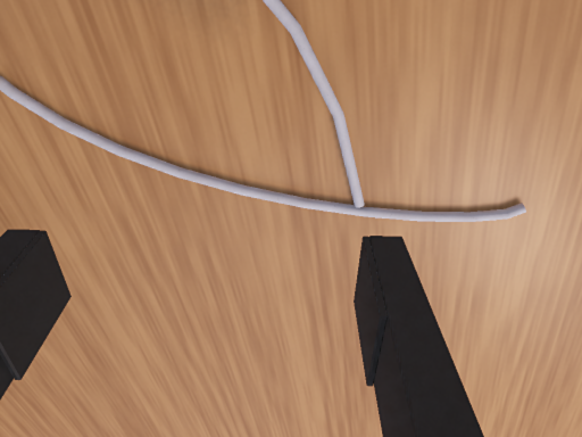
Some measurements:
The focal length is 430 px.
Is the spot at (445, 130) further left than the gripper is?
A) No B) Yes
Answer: A
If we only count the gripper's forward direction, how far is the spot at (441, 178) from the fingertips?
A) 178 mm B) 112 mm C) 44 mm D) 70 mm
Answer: D
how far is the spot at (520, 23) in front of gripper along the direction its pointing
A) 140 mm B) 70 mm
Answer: B
